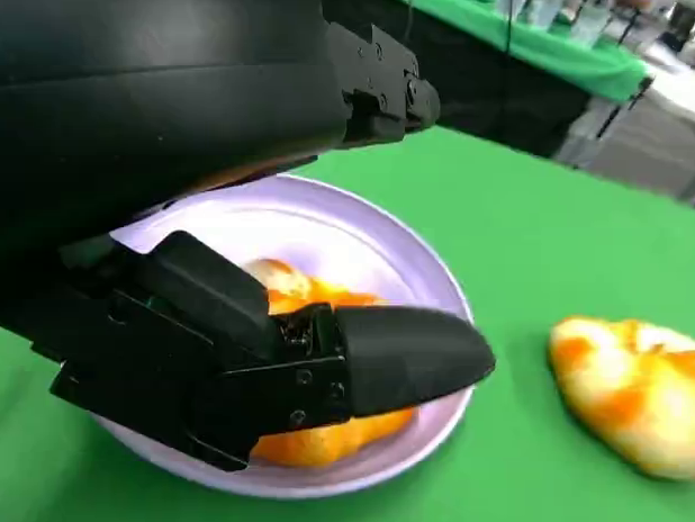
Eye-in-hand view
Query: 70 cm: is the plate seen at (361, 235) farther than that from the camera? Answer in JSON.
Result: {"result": false}
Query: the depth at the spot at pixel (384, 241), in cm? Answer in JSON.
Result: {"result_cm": 29.2}
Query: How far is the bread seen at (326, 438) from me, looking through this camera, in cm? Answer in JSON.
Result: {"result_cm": 15.9}
